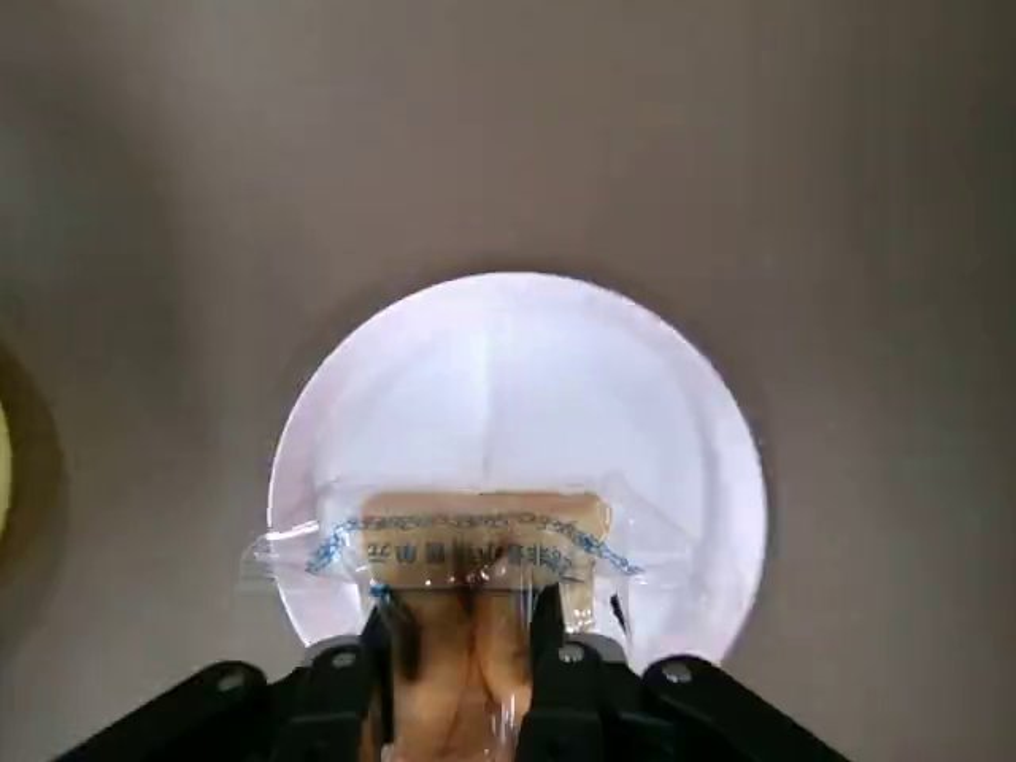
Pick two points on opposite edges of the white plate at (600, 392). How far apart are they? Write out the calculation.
Physical size: about 17.7 cm
Opposite edges: (322, 364), (765, 533)
Size in pixels = sqrt((765 - 322)^2 + (533 - 364)^2) = 474 px
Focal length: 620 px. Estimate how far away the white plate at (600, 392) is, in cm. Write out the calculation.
Depth = focal length * physical size / size in pixels = 620 * 17.7 / 474 = 23.2 cm
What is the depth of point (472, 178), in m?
0.242
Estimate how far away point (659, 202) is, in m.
0.241
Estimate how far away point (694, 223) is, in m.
0.241
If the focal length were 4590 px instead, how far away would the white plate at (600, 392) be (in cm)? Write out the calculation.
Depth = focal length * physical size / size in pixels = 4590 * 17.7 / 474 = 171.4 cm
